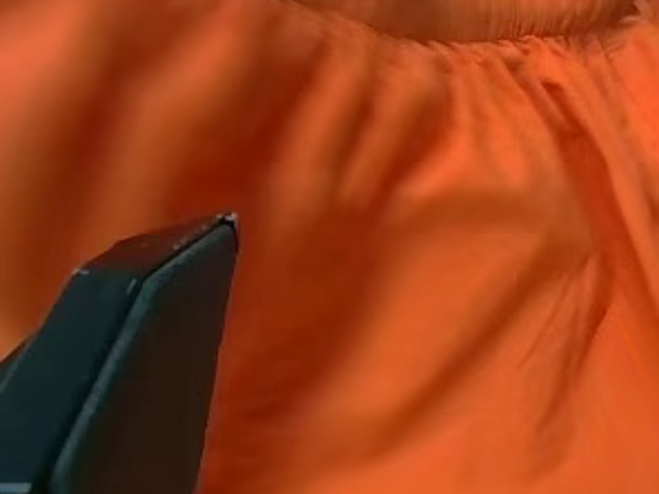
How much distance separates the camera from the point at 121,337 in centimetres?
7.4

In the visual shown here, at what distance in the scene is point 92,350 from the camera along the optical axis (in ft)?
0.237

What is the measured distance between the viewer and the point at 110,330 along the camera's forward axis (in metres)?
0.074

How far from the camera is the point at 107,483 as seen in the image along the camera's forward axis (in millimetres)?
70

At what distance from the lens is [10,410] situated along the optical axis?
6.9cm

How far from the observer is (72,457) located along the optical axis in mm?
65
